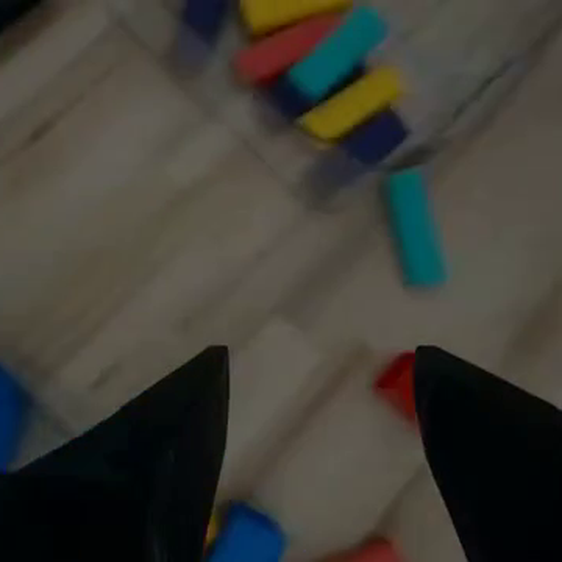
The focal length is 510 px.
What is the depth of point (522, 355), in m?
0.346
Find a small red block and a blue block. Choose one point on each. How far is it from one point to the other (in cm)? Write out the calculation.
Small red block: at (394, 384), depth ≈ 30.2 cm
Blue block: at (317, 72), depth ≈ 31.3 cm
Difference across the image ≈ 19.7 cm
Depth difference = 31.3 - 30.2 = 1.1 cm
Total distance = √(difference across the image² + depth difference²) = √(19.7² + 1.1²) = 19.7 cm
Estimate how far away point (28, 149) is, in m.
0.312
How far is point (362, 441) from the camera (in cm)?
32.0
